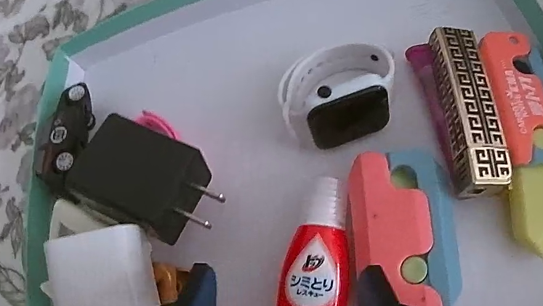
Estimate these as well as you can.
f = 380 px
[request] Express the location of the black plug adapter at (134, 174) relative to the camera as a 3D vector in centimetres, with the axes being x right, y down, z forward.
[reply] (-6.1, 0.0, 14.7)
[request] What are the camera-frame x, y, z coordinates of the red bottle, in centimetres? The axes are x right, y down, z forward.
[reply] (1.3, 4.0, 14.2)
